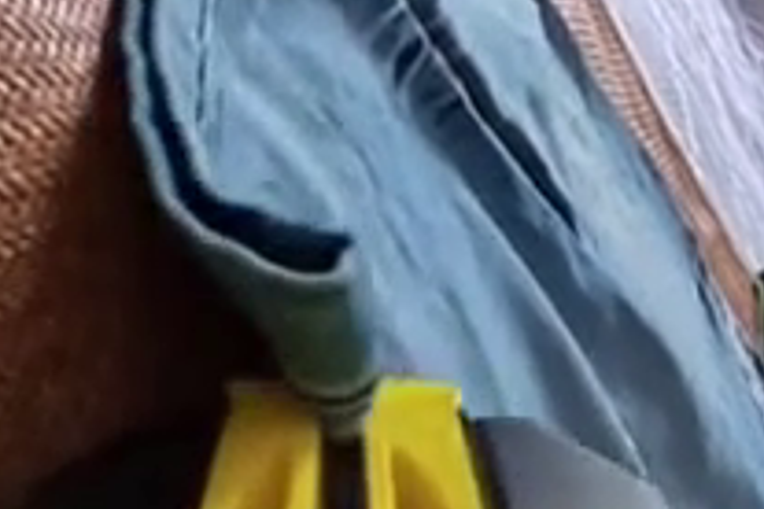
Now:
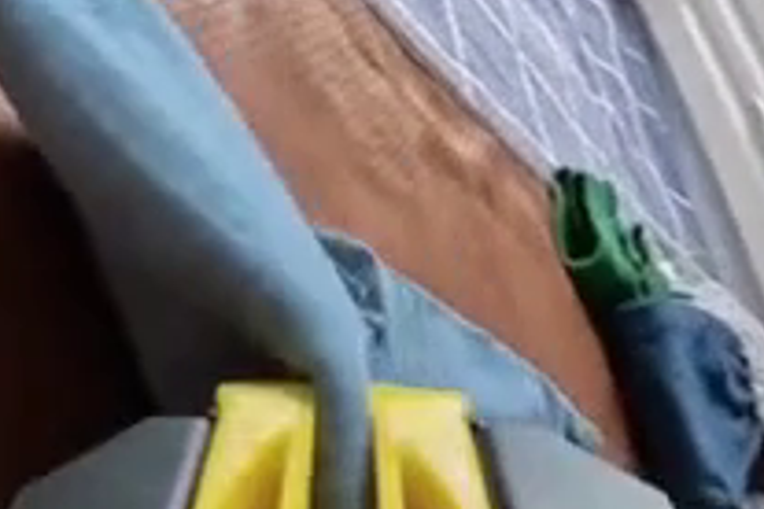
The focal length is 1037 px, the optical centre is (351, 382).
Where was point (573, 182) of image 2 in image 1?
out of view
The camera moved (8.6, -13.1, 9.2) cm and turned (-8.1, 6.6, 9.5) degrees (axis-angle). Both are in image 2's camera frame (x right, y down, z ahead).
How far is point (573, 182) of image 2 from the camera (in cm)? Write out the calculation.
In image 1: out of view, so can't triangulate
Depth ≈ 101.1 cm
